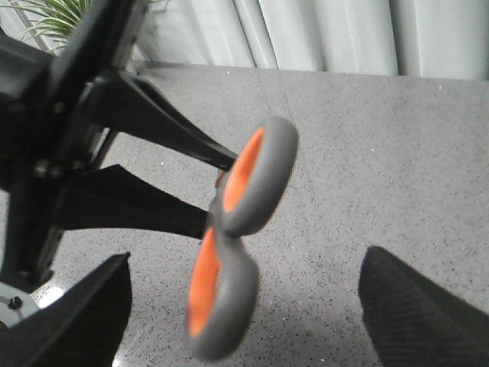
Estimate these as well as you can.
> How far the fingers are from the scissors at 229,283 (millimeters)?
17 mm.
